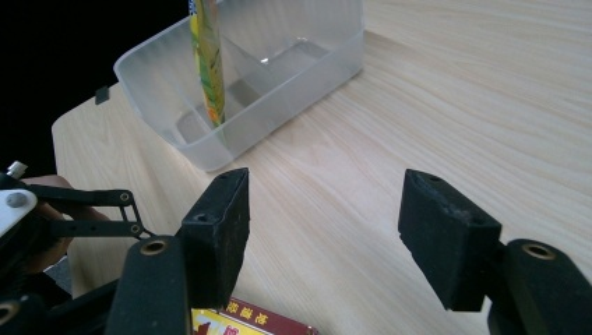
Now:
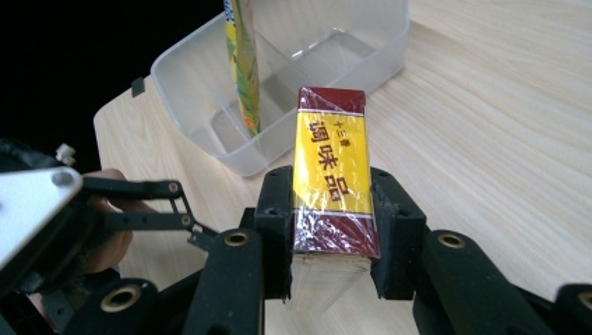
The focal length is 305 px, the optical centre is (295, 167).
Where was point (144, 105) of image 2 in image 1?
[108, 111]
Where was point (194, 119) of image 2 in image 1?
[159, 118]
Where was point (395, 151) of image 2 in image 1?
[355, 141]
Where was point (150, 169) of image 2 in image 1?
[110, 171]
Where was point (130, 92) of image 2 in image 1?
[93, 101]
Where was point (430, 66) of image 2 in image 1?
[386, 68]
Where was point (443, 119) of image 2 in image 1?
[398, 112]
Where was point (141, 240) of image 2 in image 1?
[97, 241]
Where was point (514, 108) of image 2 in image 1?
[460, 100]
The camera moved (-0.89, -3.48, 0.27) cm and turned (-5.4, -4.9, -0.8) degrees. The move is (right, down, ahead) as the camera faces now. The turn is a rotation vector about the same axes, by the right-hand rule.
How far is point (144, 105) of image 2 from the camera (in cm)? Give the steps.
In image 1: (108, 111)
Lens distortion: small
Corrected for the turn = (108, 111) rotated by (5.4, 4.9, 0.8) degrees = (140, 82)
Shift in y = 82 - 105 = -23 px
Pixels from centre = 82 - 167 = -85 px
Depth = (focal length * move down - pixels from centre * move ahead) / shift = (305 * (-3.48) - (-85) * 0.27) / (-23) = (-1061.4 - (-22.95)) / (-23) = -1038.45 / (-23) = 45.1 cm
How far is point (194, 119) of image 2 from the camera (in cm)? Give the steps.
In image 1: (159, 118)
Lens distortion: small
Corrected for the turn = (159, 118) rotated by (5.4, 4.9, 0.8) degrees = (188, 88)
Shift in y = 88 - 119 = -31 px
Pixels from centre = 88 - 167 = -79 px
Depth = (focal length * move down - pixels from centre * move ahead) / shift = (305 * (-3.48) - (-79) * 0.27) / (-31) = (-1061.4 - (-21.33)) / (-31) = -1040.07 / (-31) = 33.6 cm
